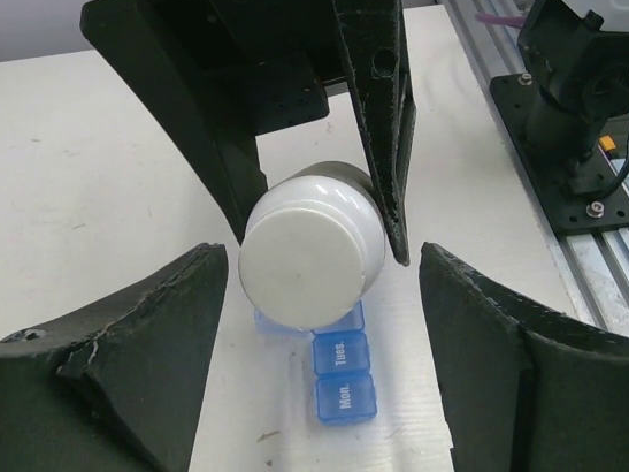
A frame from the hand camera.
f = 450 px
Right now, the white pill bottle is 16 millimetres from the gripper tips.
